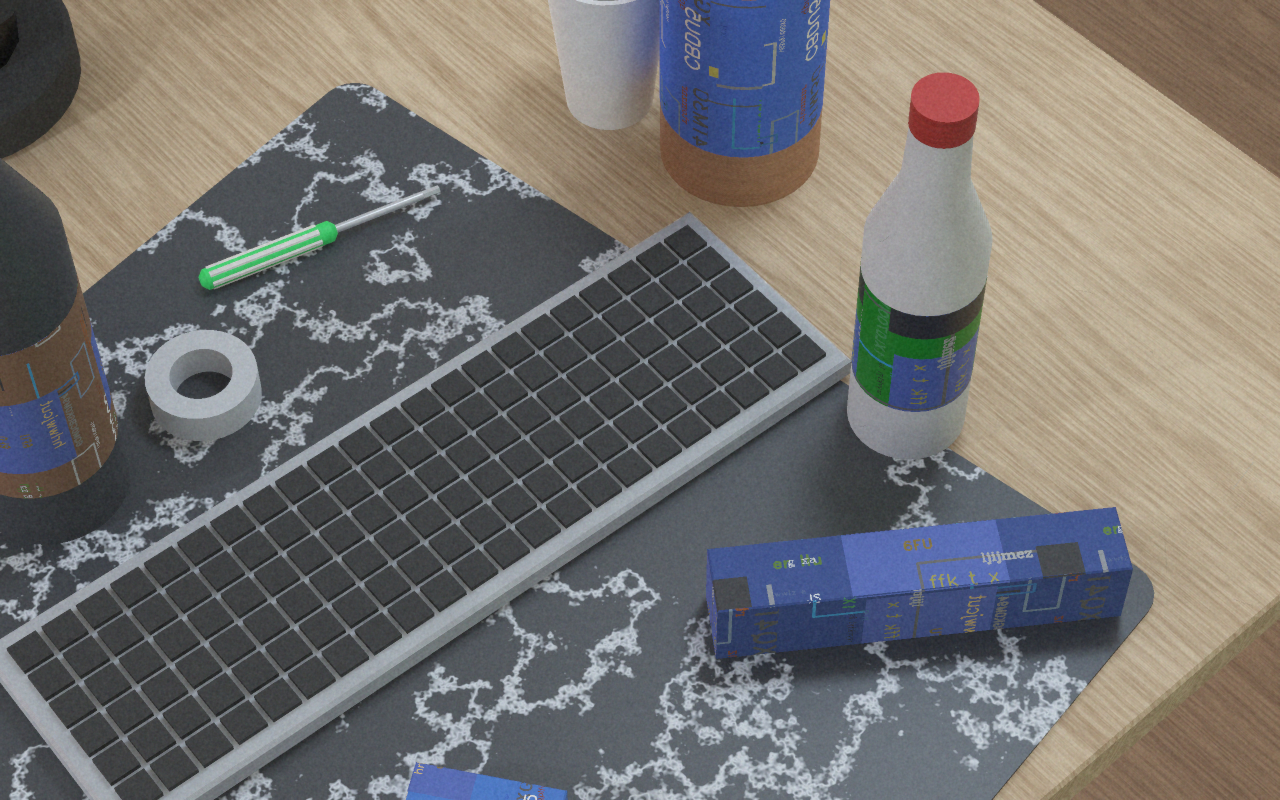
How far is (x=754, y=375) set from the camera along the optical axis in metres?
1.329

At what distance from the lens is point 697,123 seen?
54.18 inches

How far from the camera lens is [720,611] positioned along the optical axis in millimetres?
1212

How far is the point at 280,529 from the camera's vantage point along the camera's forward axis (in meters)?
1.271

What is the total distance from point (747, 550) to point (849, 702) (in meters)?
0.086

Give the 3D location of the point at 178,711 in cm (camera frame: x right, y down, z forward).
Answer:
(-21.3, 14.4, 121.0)

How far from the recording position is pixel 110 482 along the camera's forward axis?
4.202 feet

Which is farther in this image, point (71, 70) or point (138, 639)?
point (71, 70)

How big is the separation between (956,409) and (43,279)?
1.467ft

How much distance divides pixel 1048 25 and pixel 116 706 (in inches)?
25.99

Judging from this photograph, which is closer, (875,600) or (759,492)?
(875,600)

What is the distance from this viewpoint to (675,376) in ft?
4.357

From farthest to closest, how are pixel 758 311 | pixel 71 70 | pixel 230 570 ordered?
pixel 71 70
pixel 758 311
pixel 230 570

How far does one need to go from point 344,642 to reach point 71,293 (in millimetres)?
207

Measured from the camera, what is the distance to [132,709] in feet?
3.974

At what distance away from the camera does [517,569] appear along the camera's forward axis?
126.0 centimetres

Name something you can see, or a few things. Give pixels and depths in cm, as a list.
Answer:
- keyboard (412, 522): 127.3 cm
- screwdriver (293, 245): 138.7 cm

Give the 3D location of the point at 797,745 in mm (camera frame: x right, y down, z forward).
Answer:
(73, 161, 1217)
